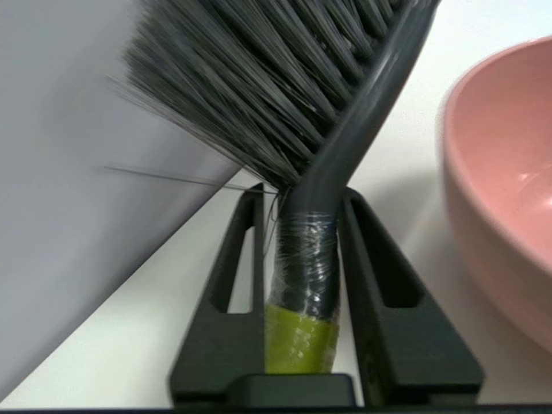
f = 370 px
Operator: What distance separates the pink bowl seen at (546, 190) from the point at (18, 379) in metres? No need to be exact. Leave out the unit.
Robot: 0.29
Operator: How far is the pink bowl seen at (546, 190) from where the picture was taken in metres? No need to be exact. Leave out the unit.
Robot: 0.20
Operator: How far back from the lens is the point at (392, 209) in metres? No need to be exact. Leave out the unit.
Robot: 0.22
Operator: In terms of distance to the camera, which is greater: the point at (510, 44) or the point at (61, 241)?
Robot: point at (510, 44)
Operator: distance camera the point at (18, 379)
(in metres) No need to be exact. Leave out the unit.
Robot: 0.18
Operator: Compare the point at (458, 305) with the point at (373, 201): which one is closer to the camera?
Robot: point at (458, 305)
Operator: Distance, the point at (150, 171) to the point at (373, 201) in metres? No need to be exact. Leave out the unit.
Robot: 0.13
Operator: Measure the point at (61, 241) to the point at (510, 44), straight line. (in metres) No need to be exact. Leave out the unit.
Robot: 0.37
